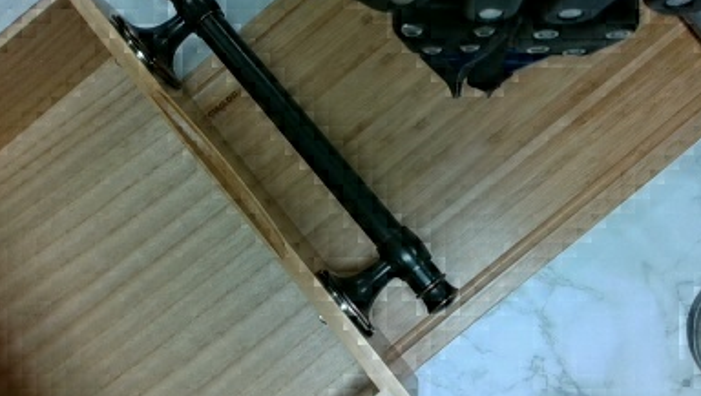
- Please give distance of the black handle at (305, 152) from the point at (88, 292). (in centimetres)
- 21.6 centimetres
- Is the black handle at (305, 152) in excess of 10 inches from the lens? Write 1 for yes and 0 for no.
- 1
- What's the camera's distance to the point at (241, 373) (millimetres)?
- 427 millimetres
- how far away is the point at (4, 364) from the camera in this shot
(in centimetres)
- 45.0 centimetres
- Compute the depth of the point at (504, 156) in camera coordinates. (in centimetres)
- 42.3 centimetres
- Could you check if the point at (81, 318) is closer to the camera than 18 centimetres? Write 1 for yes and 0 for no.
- 0
